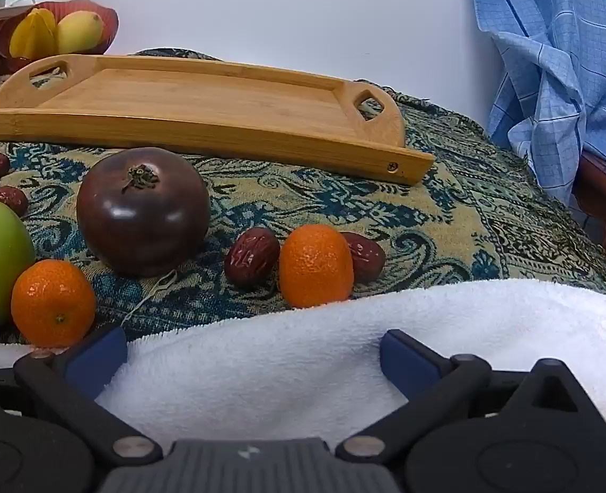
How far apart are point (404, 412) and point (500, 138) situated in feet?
2.700

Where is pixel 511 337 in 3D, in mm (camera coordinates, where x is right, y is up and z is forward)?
(101, -43, 168)

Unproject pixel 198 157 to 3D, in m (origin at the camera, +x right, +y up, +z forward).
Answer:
(-0.073, 0.062, 0.266)

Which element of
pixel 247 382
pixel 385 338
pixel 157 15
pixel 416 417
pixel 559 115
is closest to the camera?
pixel 416 417

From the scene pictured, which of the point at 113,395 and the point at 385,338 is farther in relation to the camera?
the point at 385,338

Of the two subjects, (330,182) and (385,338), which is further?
(330,182)

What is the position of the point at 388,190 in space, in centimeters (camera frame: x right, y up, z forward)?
(6.4, 4.1, 28.6)

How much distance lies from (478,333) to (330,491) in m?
0.140

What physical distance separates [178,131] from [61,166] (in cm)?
8.9

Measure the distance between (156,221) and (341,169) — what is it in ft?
0.520

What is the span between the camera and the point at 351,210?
0.831 ft

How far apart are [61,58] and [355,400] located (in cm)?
45.9

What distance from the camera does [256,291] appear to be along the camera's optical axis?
18.7cm

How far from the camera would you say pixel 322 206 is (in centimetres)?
25.1

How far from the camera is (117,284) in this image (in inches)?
6.72

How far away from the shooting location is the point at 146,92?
361mm

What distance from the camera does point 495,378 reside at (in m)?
0.086

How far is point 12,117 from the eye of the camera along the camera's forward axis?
0.233 metres

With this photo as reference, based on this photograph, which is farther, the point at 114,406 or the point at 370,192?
the point at 370,192

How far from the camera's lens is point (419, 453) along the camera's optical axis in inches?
2.23

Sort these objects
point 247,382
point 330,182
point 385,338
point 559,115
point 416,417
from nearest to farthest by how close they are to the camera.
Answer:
point 416,417 < point 247,382 < point 385,338 < point 330,182 < point 559,115

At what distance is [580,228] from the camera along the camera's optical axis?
0.357 meters

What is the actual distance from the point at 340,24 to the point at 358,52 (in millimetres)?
69
